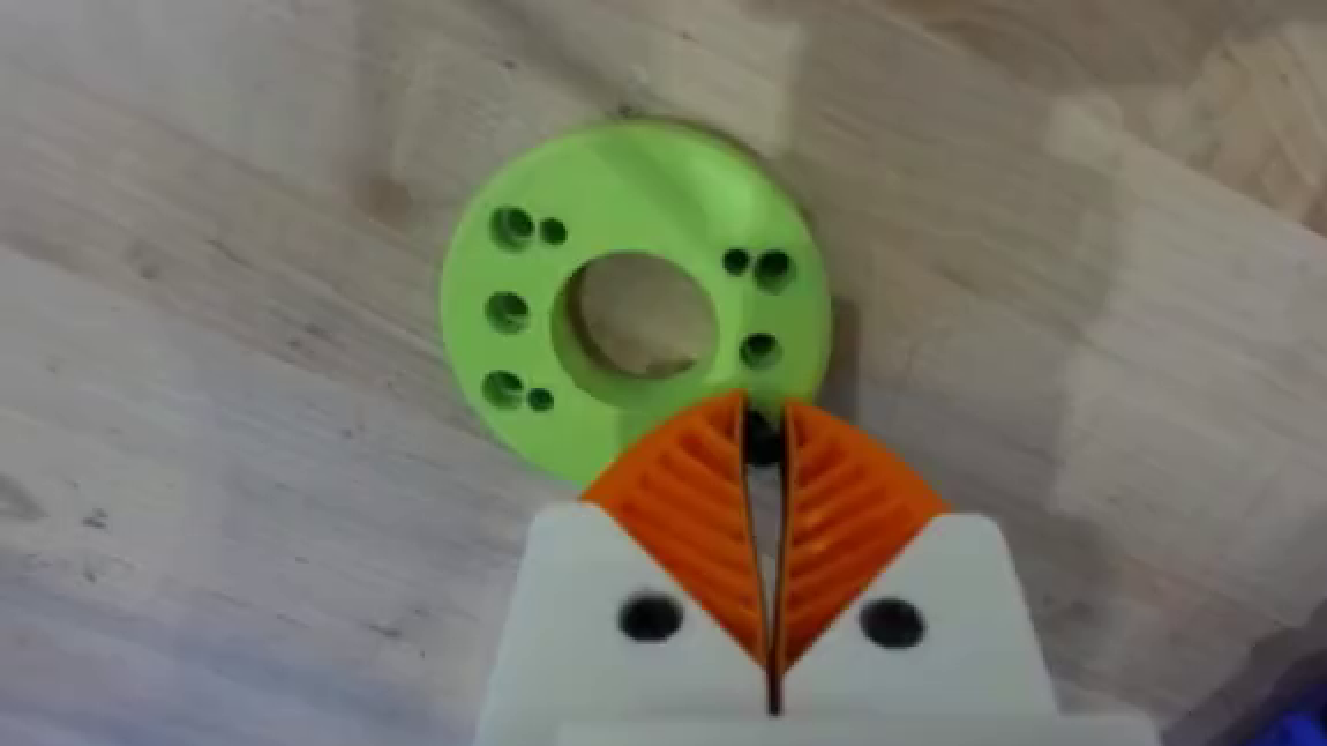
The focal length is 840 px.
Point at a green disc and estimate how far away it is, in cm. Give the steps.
Location: (638, 185)
Endpoints: (449, 352), (805, 230)
Apparent size = sqrt((805 - 449)**2 + (352 - 230)**2) = 376 px
Real size ~ 8.6 cm
Distance = focal length * real size / apparent size = 840 * 8.6 / 376 = 19.2 cm
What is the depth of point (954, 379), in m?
0.22
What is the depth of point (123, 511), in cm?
23.8
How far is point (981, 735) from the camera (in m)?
0.11
